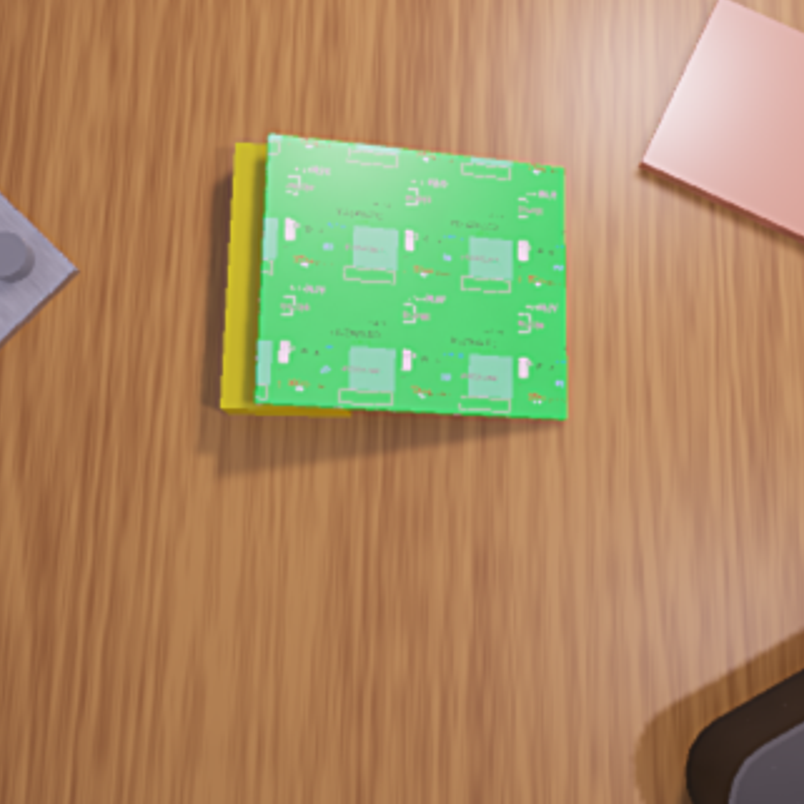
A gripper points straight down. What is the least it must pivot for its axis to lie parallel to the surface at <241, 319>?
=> 90°
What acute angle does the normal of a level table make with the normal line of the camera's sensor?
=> 7°
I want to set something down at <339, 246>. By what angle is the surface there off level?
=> 15°
